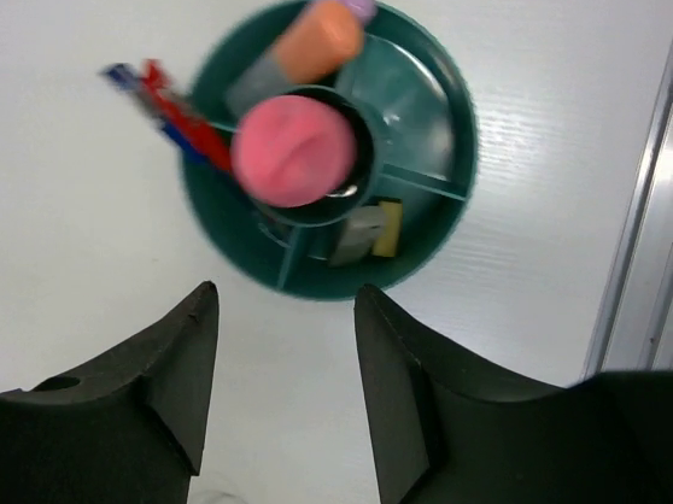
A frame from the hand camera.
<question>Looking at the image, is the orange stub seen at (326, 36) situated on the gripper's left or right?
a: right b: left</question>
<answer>a: right</answer>
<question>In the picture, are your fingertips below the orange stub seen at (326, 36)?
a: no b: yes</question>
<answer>b: yes</answer>
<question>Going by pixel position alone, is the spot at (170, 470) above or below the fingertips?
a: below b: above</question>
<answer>a: below</answer>
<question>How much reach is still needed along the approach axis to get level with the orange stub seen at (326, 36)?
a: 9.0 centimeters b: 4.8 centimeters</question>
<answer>a: 9.0 centimeters</answer>
